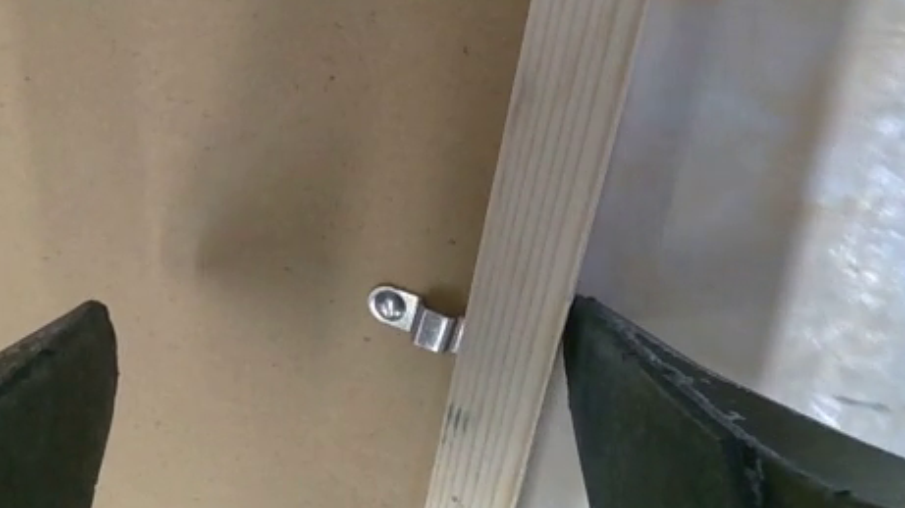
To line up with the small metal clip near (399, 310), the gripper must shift right.
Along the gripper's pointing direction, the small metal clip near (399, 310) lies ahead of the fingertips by seven millimetres.
